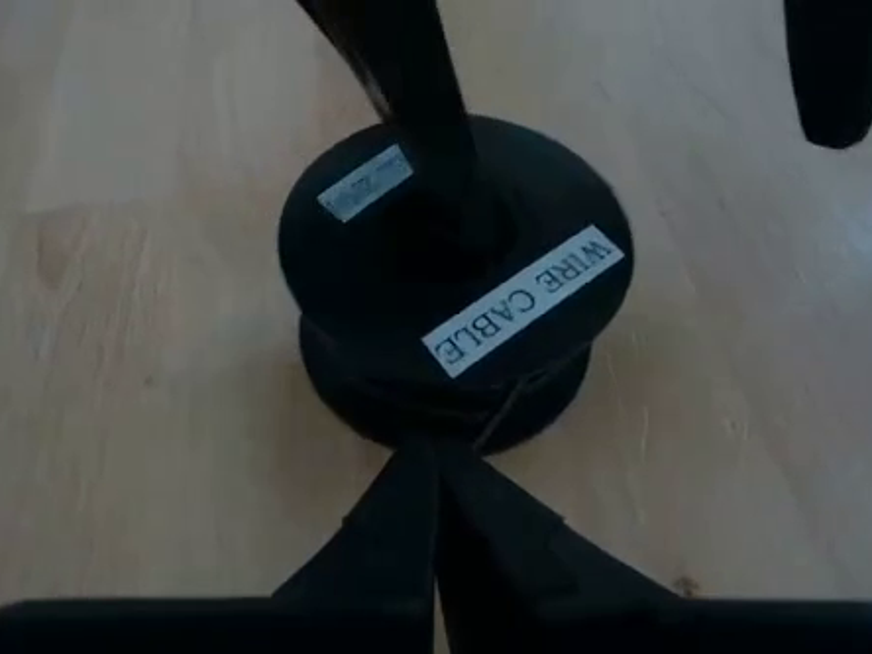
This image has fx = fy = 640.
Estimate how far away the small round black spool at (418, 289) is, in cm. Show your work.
Actual span ≈ 6.0 cm
Endpoints: (298, 302), (630, 269)
Span in pixels = √((630 − 298)² + (302 − 269)²) = 334 px
Distance = focal length × actual span ÷ span in pixels = 640 × 6.0 ÷ 334 = 11.5 cm
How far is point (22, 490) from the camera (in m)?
0.132
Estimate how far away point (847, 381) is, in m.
0.139
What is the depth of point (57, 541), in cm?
12.6
